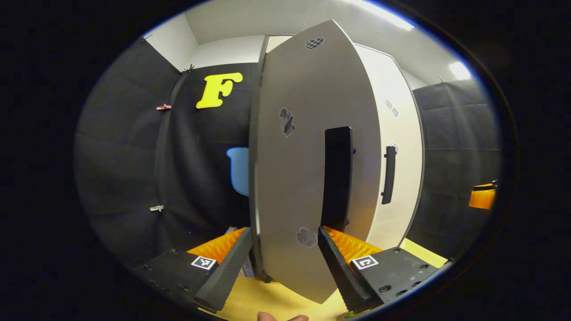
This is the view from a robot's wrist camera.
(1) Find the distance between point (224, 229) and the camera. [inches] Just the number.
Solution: 30.8
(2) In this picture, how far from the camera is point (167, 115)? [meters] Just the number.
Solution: 0.646
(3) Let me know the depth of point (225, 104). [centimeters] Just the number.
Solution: 78.2
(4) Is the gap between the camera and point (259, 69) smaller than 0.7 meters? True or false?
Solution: true
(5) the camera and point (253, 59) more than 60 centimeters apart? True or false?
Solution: true
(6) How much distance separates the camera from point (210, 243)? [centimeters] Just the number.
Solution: 9.3
